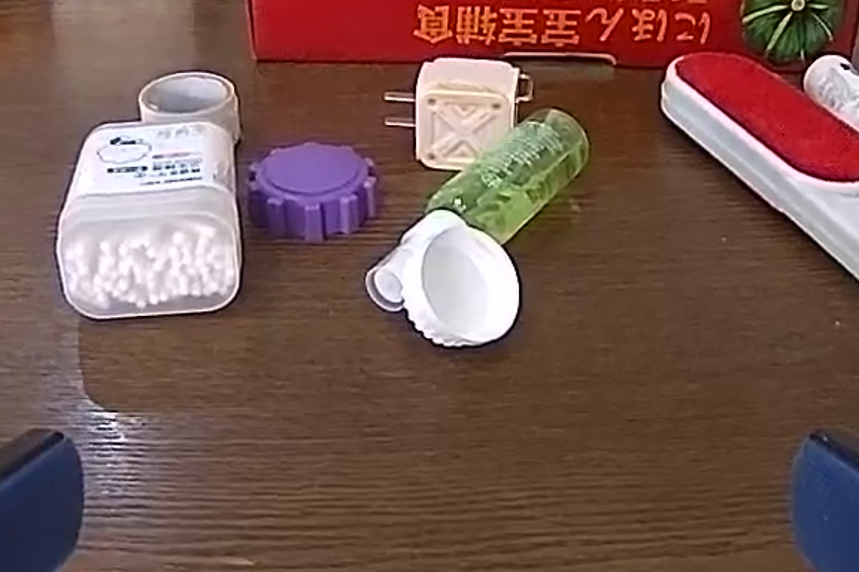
(1) If you kept only the pixel columns with index above width / 2, would the white cotton-swab box @ 151,215 still be visible?
Solution: No
(2) If you guide a person sharing the camera's view toward the white cotton-swab box @ 151,215 by clock directions, with 12 straight ahead, is it closer to 9 o'clock or 3 o'clock?
Solution: 9 o'clock
(3) With left and right reversed by mistake, which of the purple cap @ 312,189 or the white plug would be picked as 'the one on the right'?
Solution: The purple cap
